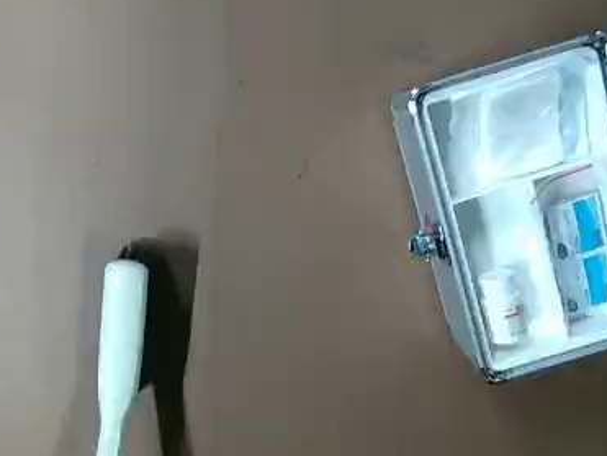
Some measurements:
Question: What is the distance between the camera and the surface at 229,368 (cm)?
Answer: Roughly 63.2 cm.

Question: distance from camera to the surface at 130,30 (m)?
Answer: The camera is 0.586 m from the surface at 130,30.

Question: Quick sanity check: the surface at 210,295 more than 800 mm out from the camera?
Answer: No.

